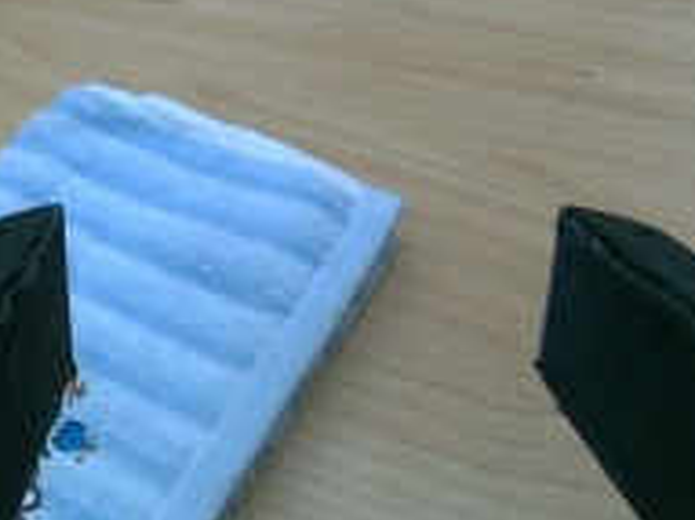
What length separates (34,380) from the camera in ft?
0.266

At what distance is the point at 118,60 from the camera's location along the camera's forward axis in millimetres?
316

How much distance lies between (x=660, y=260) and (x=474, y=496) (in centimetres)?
13.4

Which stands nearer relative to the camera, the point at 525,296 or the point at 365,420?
the point at 365,420

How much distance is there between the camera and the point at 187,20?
0.335 meters

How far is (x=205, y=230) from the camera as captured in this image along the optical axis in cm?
23.1

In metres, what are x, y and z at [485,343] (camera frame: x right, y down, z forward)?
(0.038, 0.023, 0.235)

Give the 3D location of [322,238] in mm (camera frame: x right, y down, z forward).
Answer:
(-8, -6, 227)

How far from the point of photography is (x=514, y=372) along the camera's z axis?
0.229m

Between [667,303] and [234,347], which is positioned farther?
[234,347]

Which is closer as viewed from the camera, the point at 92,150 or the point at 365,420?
the point at 365,420

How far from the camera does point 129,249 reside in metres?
0.229

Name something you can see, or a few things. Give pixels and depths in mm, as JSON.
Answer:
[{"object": "towel", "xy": [198, 263], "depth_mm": 224}]

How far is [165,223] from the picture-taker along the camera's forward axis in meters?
0.234

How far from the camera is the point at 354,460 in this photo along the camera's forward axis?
0.211 meters

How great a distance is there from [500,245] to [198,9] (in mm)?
176

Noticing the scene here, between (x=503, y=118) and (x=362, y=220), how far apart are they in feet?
0.305

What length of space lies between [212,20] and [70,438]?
0.207 m
